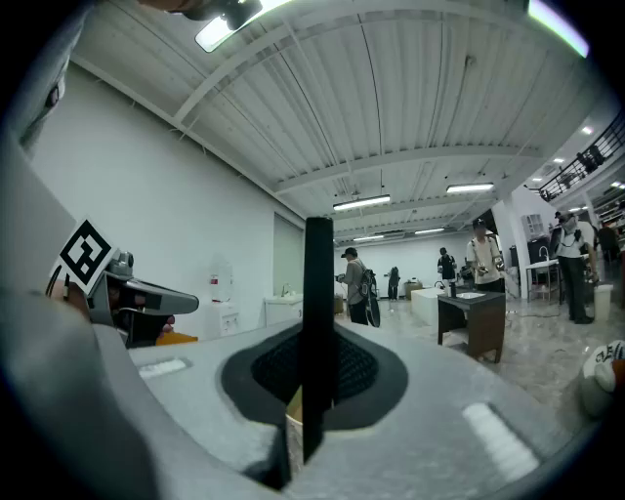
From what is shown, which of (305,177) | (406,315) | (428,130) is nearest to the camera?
(428,130)

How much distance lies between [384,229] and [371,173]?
9.330ft

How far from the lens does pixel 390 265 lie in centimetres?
514.1

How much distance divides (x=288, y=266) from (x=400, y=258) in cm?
408.6

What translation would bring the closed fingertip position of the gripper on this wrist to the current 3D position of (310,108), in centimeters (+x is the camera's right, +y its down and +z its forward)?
(-9.7, -159.2, 121.3)

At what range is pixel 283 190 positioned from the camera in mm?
2531

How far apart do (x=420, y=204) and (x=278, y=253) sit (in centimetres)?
366.8

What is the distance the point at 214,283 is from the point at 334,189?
267.4cm

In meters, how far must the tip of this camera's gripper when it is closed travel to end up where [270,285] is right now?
2.586

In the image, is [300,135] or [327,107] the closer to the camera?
[327,107]

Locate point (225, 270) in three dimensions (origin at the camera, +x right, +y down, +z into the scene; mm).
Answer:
(-1063, 297, 1491)

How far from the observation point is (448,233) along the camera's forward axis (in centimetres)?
442.7

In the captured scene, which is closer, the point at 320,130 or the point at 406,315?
the point at 320,130

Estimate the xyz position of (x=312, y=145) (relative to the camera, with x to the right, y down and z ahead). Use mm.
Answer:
(-88, -1403, 1845)

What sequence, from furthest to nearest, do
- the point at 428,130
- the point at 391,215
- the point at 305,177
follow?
the point at 391,215
the point at 305,177
the point at 428,130

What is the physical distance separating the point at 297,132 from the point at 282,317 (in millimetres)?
2646

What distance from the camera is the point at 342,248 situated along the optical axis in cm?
580.6

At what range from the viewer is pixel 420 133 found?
4.984 feet

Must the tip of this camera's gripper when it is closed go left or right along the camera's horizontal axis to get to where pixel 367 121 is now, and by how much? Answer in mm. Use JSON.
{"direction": "right", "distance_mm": 610}

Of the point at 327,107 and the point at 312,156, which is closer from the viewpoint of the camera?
the point at 327,107

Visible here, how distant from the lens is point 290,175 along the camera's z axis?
2.432m

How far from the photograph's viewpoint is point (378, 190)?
3.010 m

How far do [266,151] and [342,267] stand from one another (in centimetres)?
471.2

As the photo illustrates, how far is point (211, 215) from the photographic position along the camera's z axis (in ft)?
5.180

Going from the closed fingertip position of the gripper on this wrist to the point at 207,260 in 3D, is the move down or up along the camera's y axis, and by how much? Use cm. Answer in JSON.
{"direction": "down", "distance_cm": 12.8}

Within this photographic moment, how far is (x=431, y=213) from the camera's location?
4028 mm

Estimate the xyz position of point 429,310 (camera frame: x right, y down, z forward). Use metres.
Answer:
(2.171, 1.293, 2.381)
